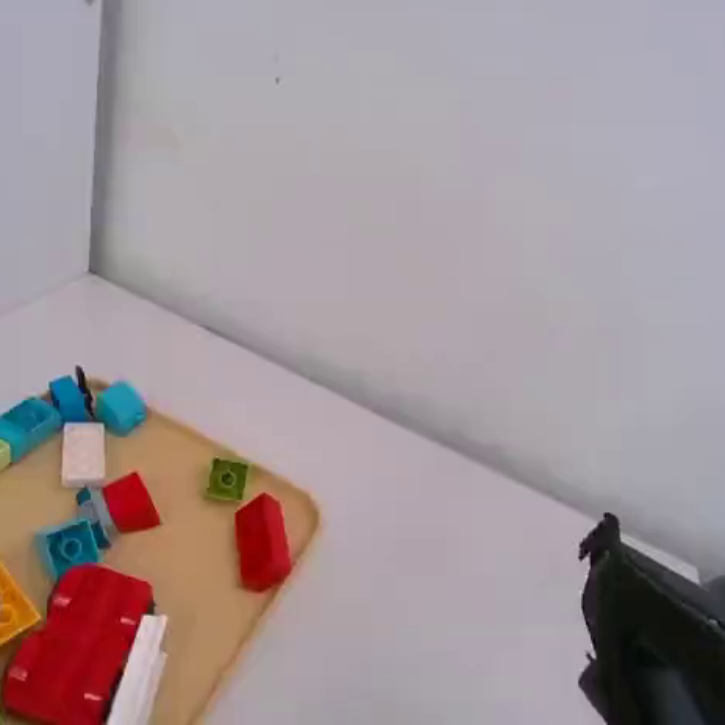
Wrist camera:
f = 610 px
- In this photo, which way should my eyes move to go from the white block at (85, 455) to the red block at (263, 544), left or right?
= right
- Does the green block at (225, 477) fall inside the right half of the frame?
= no
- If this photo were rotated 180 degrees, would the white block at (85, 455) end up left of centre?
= no
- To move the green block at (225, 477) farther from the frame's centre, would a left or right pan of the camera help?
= right
